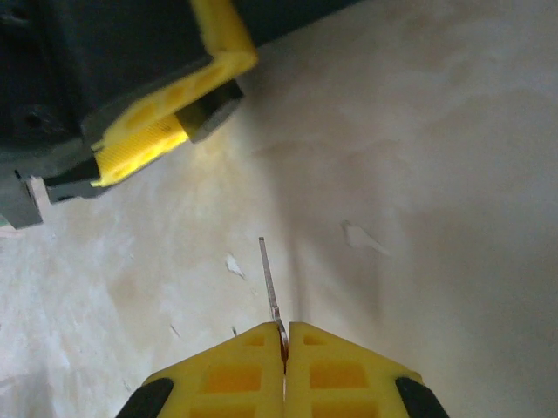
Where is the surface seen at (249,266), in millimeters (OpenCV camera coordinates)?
(-11, 20, 127)

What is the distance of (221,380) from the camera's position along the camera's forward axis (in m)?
0.07

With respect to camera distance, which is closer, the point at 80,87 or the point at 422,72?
the point at 80,87

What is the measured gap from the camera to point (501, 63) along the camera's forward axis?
8.8 centimetres

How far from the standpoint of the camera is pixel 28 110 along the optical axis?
0.07 m

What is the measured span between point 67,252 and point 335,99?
0.20 meters

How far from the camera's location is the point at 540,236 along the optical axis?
0.08 metres

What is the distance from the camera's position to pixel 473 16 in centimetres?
9.4

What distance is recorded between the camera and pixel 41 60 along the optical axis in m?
0.08

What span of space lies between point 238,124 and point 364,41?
0.193 feet

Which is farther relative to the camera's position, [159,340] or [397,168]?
[159,340]

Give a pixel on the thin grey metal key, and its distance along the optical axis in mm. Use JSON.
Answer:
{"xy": [269, 283], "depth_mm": 119}

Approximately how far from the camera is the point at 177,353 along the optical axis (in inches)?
5.59

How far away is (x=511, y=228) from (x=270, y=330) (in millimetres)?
62

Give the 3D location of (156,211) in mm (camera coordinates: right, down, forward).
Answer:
(-61, -1, 170)

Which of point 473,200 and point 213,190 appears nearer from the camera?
point 473,200

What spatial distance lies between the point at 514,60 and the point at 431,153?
1.17 inches

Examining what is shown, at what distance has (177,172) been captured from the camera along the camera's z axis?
0.17 metres
